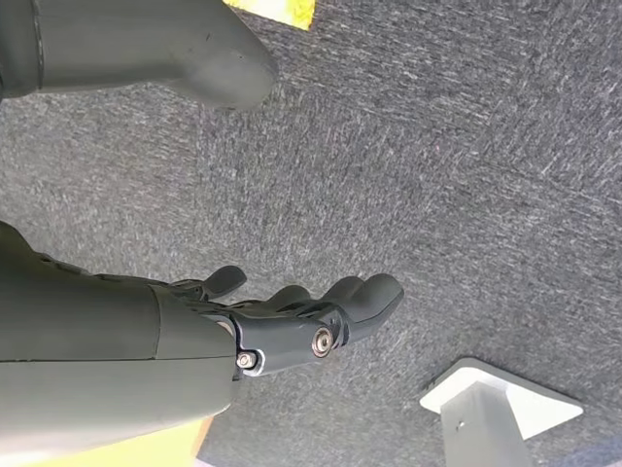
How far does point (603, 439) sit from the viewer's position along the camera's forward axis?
106.4 centimetres

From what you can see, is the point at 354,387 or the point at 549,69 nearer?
the point at 549,69

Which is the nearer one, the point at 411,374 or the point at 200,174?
the point at 200,174

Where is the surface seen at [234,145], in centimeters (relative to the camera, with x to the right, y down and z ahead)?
(-13.9, -15.9, 75.4)

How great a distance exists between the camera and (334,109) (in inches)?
25.97

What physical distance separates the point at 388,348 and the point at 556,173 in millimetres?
574

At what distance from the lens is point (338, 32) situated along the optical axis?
0.58m

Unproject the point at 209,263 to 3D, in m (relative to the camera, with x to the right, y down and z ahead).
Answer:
(-0.248, 0.072, 1.005)

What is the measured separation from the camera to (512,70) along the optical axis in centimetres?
56.5

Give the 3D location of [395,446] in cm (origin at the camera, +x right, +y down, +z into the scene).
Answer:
(27.8, 70.7, 139.8)

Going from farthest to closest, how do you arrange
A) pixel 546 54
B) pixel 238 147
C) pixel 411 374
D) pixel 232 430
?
pixel 232 430
pixel 411 374
pixel 238 147
pixel 546 54

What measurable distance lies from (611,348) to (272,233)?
0.71m

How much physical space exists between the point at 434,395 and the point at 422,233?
52.0cm

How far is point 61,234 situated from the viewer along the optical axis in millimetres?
1098

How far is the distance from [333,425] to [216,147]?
1074mm

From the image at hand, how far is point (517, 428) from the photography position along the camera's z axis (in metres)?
0.93

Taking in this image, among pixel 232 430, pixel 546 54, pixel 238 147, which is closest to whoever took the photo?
pixel 546 54

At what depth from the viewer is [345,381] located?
3.952 feet

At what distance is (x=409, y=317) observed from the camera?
0.94m

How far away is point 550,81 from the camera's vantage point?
56.3 cm

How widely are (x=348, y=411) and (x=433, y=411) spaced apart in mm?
271

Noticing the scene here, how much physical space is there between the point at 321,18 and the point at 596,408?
1.03 meters

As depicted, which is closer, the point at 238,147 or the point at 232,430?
the point at 238,147
